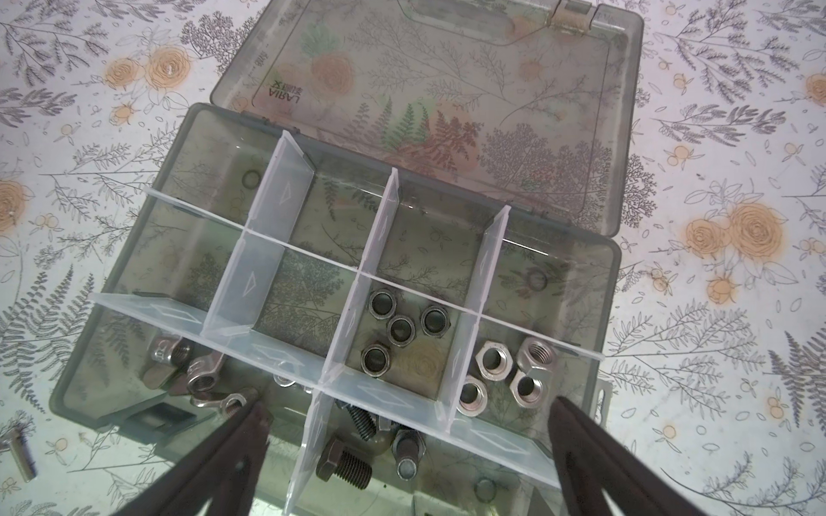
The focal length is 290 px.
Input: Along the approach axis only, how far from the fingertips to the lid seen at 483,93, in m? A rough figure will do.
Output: Approximately 0.22 metres.
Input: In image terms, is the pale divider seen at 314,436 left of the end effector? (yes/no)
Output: Yes.
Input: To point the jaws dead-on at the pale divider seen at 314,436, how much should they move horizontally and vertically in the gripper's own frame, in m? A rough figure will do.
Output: 0.06 metres to the left, 0.08 metres down.
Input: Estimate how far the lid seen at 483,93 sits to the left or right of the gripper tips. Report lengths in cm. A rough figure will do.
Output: 6 centimetres to the right.
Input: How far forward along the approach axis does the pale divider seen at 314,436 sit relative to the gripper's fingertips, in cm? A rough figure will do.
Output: Approximately 4 centimetres.
